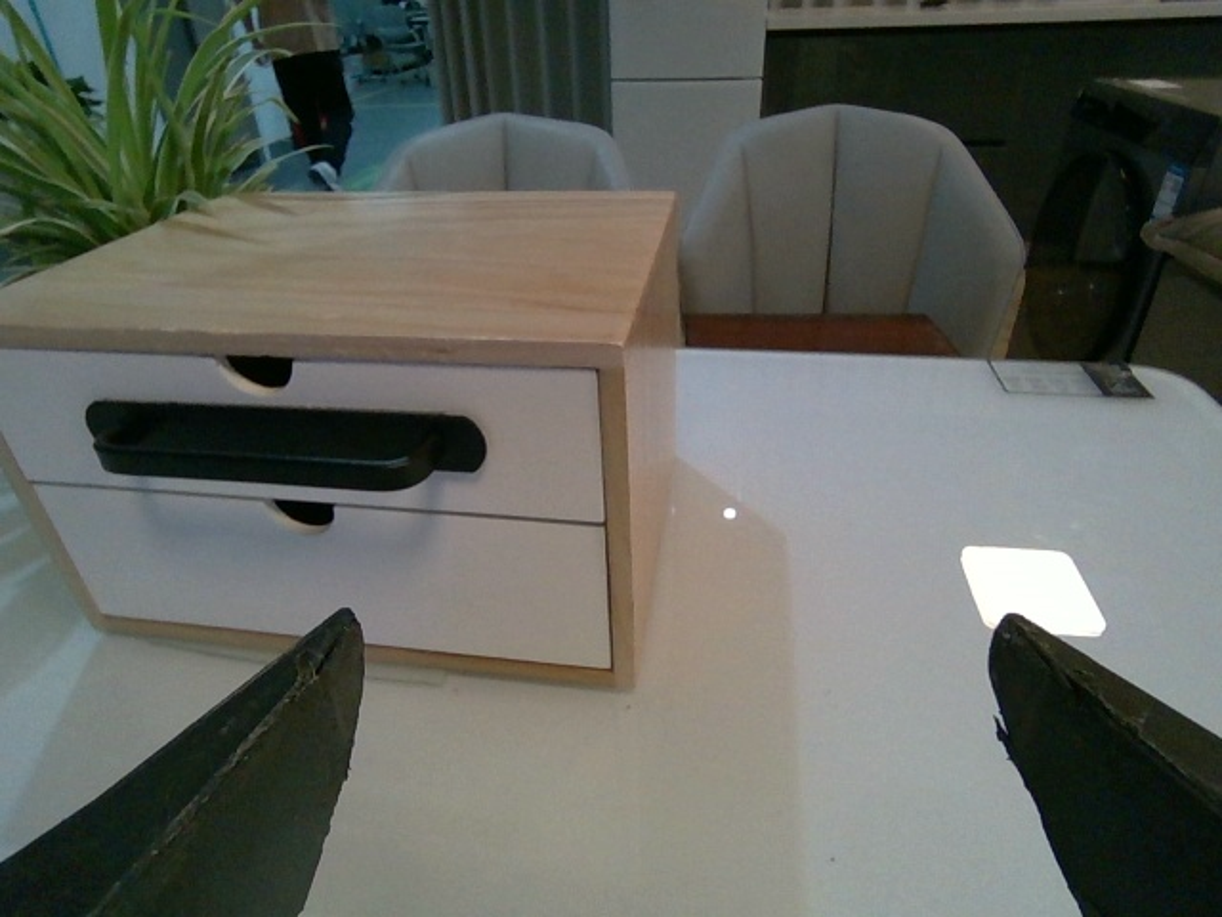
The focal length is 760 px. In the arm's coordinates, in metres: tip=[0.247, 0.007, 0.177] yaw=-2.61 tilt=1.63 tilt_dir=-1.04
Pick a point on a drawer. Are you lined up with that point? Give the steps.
Drawer: pixel (516, 411)
Spot straight below the gripper: below the image
Gap right in the image: about -0.051 m
Gap up in the image: about 0.234 m
Image right, in the arm's axes = (cos(yaw), sin(yaw)) = (cos(-2.61), sin(-2.61)) = (-0.862, -0.507)
Image up, in the arm's axes = (-sin(yaw), cos(yaw)) = (0.507, -0.862)
Move = gap right * image right + gap up * image up = -0.051 * (-0.862, -0.507) + 0.234 * (0.507, -0.862) = (0.163, -0.176) m
Target = tip + move = (0.247, 0.007) + (0.163, -0.176) = (0.410, -0.169) m
Distance to move = sqrt(0.163^2 + (-0.176)^2) = 0.240 m
Lined up (within 0.02 m)? 0.240 >= 0.02, so no
